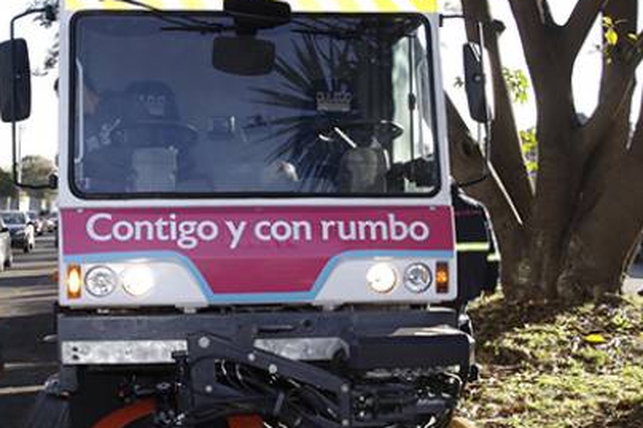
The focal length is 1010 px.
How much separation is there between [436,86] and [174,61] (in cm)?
145

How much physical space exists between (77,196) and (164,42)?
982 mm

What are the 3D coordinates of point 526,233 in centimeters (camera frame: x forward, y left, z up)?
(1205, -241, -23)

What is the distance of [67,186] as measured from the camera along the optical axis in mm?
5184

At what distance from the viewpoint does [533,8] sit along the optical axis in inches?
443

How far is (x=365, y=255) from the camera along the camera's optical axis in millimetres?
5262

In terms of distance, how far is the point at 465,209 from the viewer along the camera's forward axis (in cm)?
627

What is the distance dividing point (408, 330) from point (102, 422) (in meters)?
1.70

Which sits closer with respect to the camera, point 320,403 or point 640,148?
point 320,403

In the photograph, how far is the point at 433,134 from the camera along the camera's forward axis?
5.63 meters

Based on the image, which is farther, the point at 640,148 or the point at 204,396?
the point at 640,148

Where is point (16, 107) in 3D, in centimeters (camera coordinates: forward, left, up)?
(549, 167, 58)

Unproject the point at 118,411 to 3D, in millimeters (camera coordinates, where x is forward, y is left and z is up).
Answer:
(5404, 1101, -1070)

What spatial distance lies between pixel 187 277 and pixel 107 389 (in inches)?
39.8

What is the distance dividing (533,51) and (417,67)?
19.6 feet

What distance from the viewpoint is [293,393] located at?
16.5ft

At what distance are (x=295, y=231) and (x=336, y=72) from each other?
974mm

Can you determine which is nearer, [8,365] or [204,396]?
[204,396]

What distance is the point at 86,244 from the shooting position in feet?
16.6

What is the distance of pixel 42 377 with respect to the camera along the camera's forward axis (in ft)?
33.5

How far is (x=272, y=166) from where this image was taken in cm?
541
